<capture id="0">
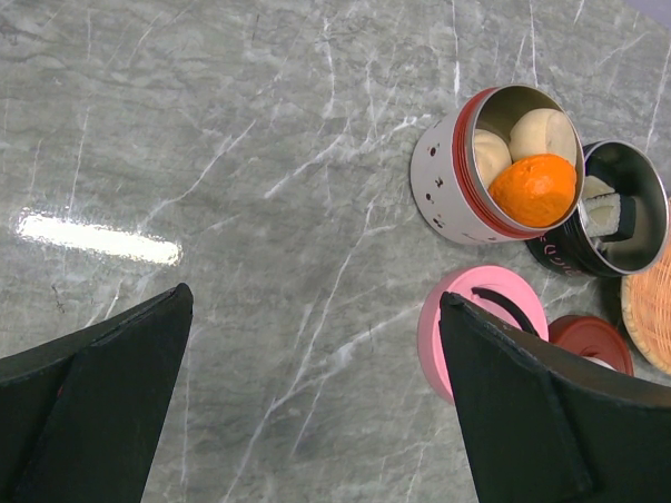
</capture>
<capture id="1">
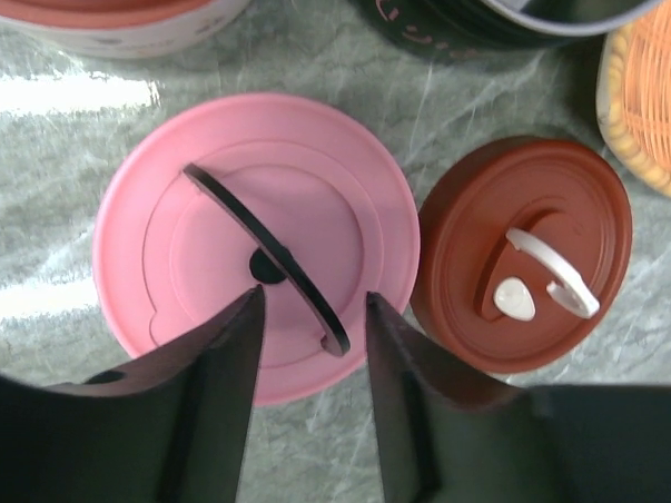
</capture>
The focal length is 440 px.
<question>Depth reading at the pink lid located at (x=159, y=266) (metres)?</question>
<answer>0.153</answer>
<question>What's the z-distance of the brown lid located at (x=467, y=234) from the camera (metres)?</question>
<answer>0.190</answer>
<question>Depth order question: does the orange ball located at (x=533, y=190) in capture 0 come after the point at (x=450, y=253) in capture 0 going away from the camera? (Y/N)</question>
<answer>N</answer>
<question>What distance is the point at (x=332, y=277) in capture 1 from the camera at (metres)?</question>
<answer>0.174</answer>
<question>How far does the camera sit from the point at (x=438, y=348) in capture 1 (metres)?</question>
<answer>0.095</answer>
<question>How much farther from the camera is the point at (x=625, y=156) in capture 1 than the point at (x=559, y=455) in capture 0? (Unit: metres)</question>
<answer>0.105</answer>
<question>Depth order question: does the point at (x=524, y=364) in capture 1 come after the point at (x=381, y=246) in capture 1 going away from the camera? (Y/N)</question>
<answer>Y</answer>
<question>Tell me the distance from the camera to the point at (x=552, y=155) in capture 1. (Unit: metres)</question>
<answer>0.188</answer>
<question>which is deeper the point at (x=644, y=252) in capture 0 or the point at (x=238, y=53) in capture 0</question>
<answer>point at (x=644, y=252) in capture 0</answer>
